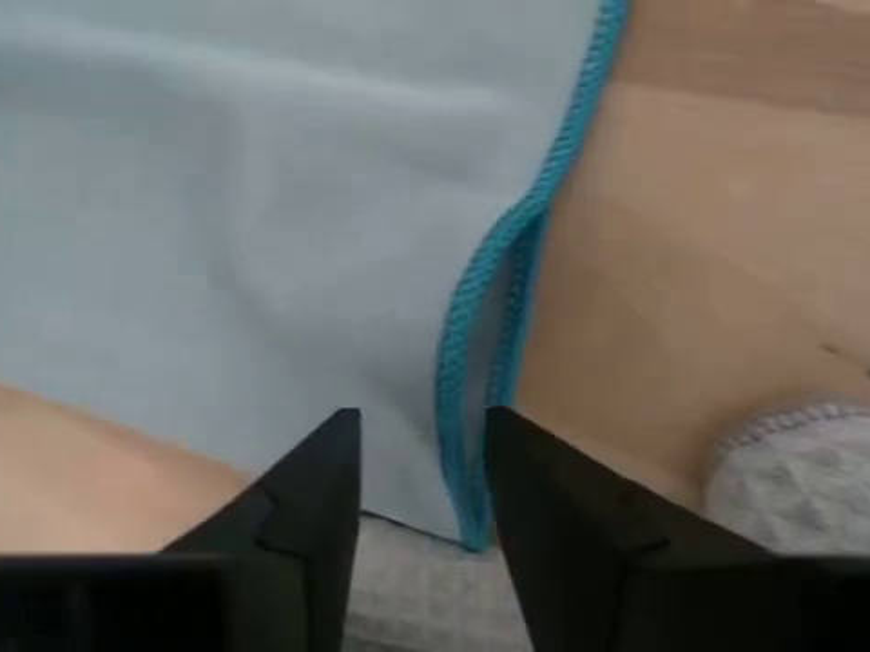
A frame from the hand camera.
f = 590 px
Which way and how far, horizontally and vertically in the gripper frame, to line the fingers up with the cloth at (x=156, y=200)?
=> 7.1 centimeters to the left / 3.2 centimeters up
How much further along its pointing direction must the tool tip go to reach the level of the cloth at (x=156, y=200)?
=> ~7.0 centimeters
